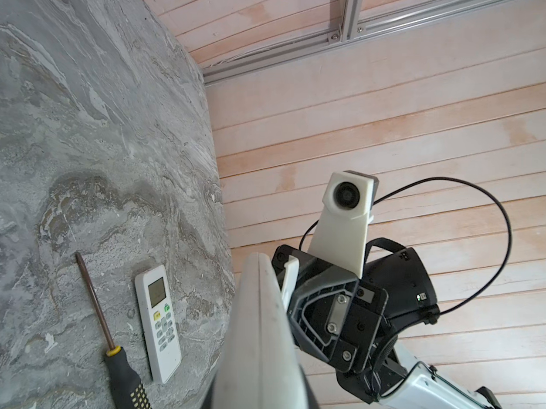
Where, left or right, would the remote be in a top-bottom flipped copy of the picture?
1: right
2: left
2: left
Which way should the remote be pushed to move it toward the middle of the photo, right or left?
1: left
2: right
2: right
